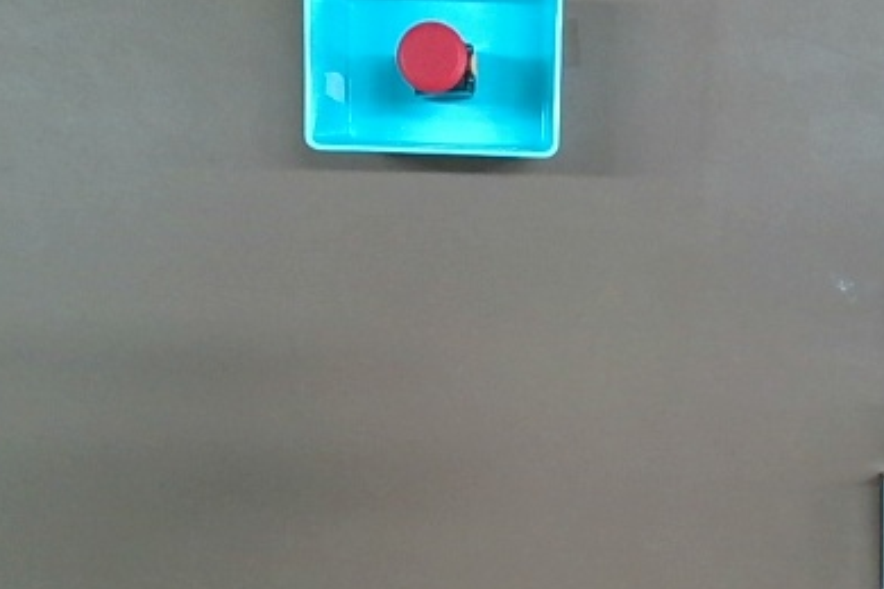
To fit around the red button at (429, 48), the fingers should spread 1.5 in.
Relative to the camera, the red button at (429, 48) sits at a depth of 19.0 in.
